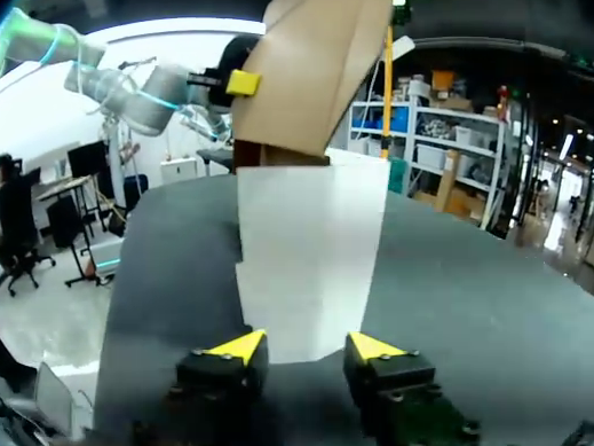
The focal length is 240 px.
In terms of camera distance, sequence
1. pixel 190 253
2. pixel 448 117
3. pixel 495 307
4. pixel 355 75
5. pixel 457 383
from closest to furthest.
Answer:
1. pixel 355 75
2. pixel 457 383
3. pixel 495 307
4. pixel 190 253
5. pixel 448 117

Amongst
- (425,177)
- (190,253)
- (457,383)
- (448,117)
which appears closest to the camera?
(457,383)

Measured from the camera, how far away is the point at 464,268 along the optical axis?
0.280 m

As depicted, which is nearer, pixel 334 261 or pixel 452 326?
pixel 334 261

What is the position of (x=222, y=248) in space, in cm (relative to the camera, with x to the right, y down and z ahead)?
(-10.0, 3.3, 31.0)

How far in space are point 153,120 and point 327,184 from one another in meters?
0.455

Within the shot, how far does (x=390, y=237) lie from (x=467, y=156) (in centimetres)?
252.1

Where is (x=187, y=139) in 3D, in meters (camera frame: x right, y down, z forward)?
(-1.437, -1.113, 2.780)

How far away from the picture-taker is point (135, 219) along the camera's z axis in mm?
405

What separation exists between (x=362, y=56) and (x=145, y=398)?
0.230 metres

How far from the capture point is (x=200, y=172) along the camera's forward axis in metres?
2.688

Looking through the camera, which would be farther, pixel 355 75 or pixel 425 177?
pixel 425 177

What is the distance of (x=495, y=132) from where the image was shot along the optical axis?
181.5cm

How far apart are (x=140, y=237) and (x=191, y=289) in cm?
18.7

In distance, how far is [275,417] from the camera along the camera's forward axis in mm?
109

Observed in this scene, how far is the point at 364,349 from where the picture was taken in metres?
0.085

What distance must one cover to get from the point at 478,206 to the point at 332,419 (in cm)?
268.6

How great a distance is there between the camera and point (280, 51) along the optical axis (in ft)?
0.532

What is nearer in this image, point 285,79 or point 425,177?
point 285,79

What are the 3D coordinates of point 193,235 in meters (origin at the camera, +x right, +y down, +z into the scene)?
(-0.158, 0.017, 0.343)

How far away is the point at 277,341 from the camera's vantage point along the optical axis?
13.9cm

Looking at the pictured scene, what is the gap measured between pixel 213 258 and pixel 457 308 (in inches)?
11.48

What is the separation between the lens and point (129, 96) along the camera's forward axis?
35.9 cm
